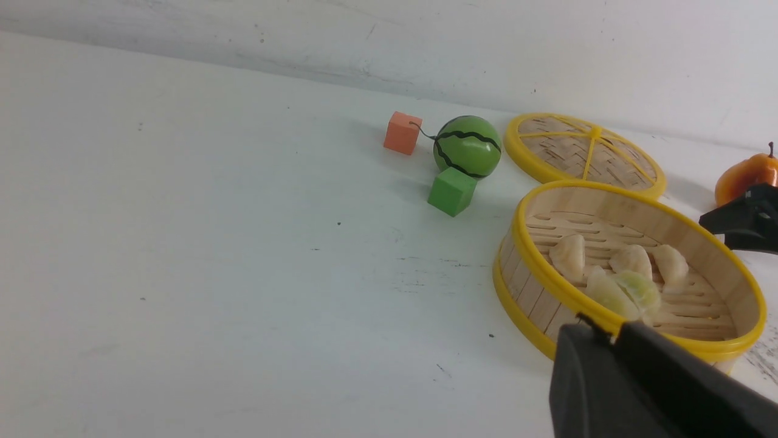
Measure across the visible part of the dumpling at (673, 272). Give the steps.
Physical span ≈ 4.9 cm
Edges: (666, 244), (679, 293)
Span in the image = √((679 − 666)² + (293 − 244)²) = 51 px
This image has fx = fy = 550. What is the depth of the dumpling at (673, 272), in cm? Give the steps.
Distance = focal length × physical span ÷ span in the image = 550 × 4.9 ÷ 51 = 52.8 cm
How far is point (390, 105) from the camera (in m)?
0.789
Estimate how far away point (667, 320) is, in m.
0.480
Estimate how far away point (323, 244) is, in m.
0.502
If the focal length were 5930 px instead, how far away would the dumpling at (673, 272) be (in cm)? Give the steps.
Distance = focal length × physical span ÷ span in the image = 5930 × 4.9 ÷ 51 = 569.7 cm
